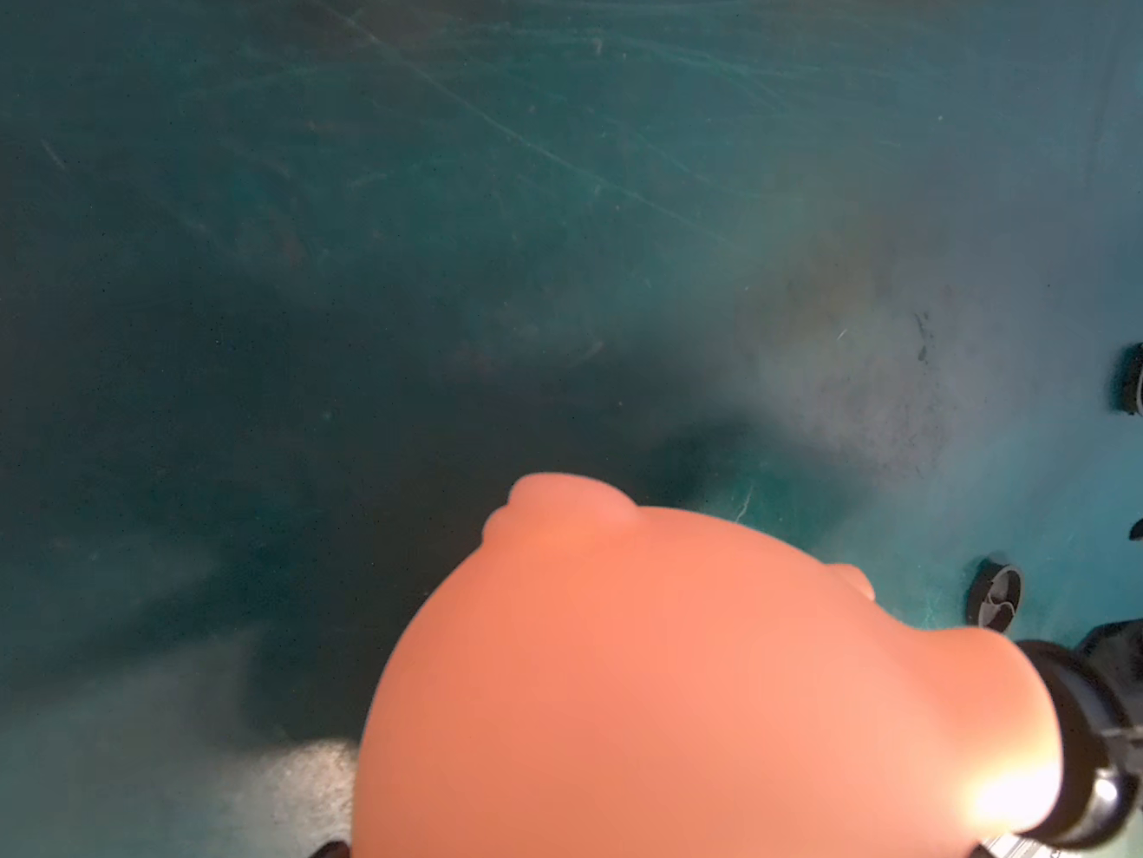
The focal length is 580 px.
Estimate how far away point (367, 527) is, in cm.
12.7
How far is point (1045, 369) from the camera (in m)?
0.253
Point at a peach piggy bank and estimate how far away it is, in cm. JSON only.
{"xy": [688, 777], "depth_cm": 7.5}
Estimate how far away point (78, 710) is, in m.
0.109
